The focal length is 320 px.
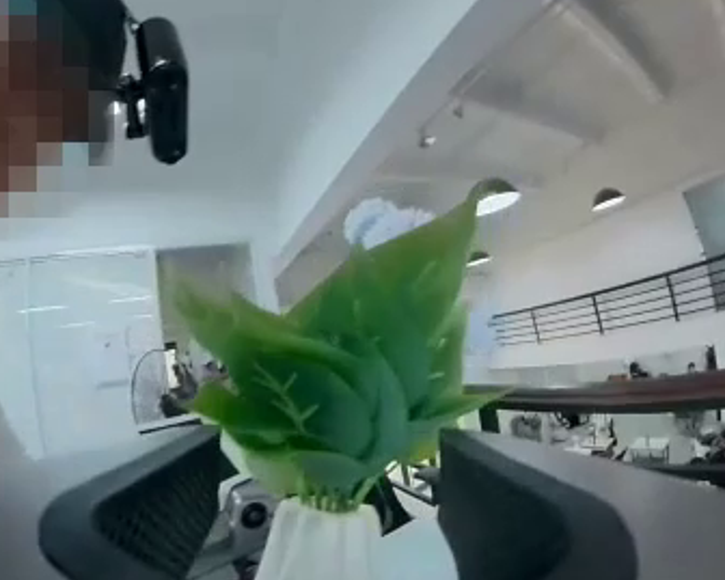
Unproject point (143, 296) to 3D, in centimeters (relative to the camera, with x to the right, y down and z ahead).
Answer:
(-190.5, 8.1, 247.6)

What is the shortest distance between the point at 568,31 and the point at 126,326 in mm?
5253

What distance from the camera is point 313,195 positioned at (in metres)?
2.126

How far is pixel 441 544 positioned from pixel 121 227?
3.238 metres

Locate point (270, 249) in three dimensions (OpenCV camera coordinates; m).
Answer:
(-0.895, -0.398, 3.085)

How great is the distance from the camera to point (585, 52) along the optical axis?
2928 mm

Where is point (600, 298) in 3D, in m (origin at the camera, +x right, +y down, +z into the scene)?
(4.591, 0.219, 5.689)

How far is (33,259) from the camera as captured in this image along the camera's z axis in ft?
6.705

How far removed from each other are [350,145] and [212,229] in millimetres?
1875

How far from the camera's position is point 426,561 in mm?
617

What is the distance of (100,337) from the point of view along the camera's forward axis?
223.6cm

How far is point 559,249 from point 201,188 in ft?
21.418

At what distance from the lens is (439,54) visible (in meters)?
1.038

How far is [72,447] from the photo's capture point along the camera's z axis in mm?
1963

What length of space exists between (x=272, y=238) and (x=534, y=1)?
2.753 metres

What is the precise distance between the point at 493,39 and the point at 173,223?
9.474ft

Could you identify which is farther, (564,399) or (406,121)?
(406,121)

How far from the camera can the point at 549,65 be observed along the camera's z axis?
3.133m

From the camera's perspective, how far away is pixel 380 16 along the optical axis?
1249mm
